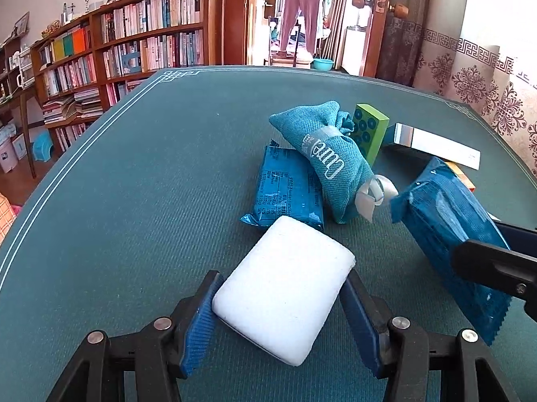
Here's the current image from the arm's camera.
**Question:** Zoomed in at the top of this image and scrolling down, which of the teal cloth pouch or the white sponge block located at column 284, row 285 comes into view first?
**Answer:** The teal cloth pouch.

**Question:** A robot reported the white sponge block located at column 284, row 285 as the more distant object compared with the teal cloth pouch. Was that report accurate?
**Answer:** No.

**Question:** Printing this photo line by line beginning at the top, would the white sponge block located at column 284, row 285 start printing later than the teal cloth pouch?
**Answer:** Yes.

